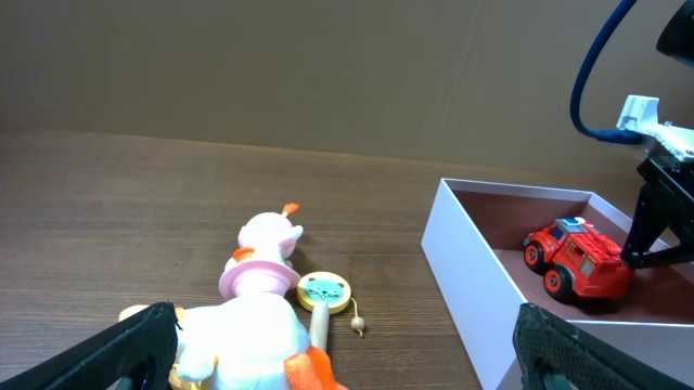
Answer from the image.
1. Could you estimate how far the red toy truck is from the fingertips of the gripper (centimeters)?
about 35.1 centimeters
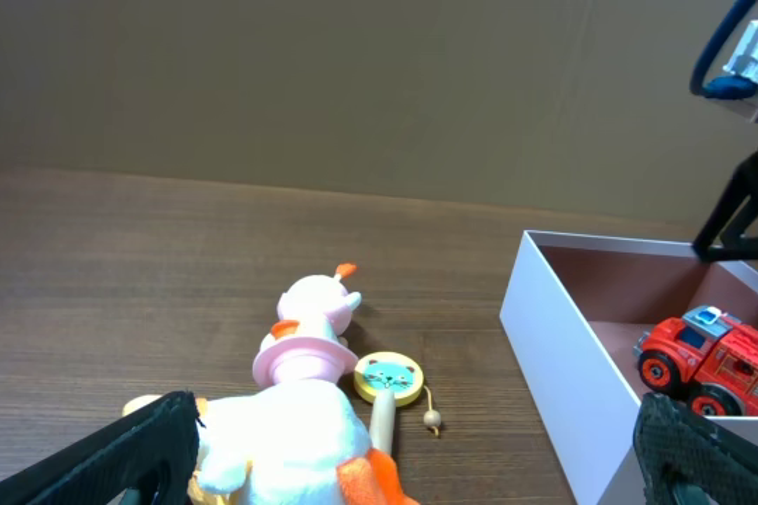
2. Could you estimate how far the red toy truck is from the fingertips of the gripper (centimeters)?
about 32.0 centimeters
